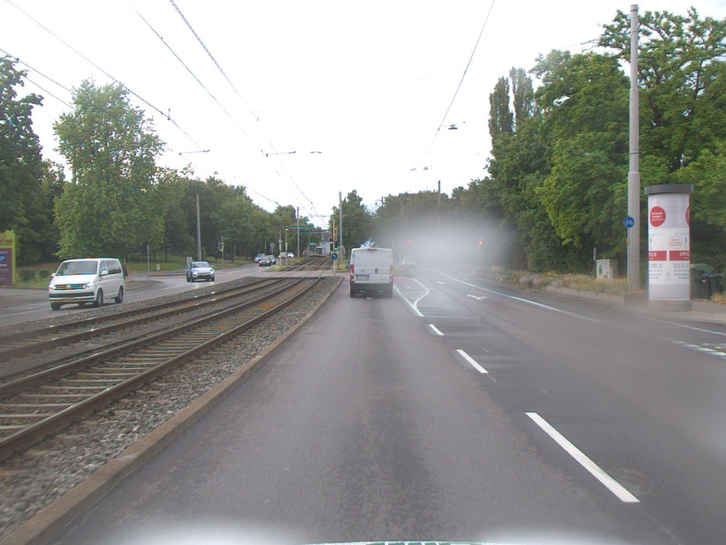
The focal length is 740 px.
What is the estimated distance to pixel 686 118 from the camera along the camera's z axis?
38.6 meters

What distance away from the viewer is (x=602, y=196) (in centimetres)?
3902

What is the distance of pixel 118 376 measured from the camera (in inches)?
474

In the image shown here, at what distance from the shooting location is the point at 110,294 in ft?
104

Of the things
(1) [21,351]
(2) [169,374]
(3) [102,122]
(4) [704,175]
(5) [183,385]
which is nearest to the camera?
(5) [183,385]

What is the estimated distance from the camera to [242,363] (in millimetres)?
12098

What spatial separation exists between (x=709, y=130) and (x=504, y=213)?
103ft

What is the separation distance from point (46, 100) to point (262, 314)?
1825 cm

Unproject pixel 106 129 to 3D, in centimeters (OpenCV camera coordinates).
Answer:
(-2176, -1156, 6333)

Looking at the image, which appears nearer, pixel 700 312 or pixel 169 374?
pixel 169 374

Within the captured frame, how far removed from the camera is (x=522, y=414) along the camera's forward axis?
8.15m

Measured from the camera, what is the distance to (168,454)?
6.37 metres

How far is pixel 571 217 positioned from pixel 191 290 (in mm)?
21742

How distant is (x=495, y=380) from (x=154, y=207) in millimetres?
58877

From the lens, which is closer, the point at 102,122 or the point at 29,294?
the point at 29,294

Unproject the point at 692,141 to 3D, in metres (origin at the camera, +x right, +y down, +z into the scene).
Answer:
(16.67, -6.31, 36.83)

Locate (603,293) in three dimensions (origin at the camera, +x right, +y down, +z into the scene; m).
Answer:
(9.91, 0.81, 30.11)

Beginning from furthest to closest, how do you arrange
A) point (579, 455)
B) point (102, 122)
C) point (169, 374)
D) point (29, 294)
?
point (102, 122), point (29, 294), point (169, 374), point (579, 455)

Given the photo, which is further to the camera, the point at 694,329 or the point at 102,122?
the point at 102,122

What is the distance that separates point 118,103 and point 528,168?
118 feet

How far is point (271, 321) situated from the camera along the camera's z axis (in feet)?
72.5

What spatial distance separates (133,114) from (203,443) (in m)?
65.1

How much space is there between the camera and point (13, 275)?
49.2 meters
